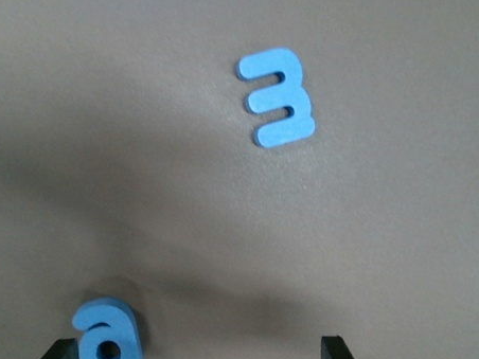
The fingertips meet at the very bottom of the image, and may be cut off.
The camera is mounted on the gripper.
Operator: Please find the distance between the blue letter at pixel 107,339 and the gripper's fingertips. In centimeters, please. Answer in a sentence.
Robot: Right now, the blue letter at pixel 107,339 is 3.7 cm from the gripper tips.
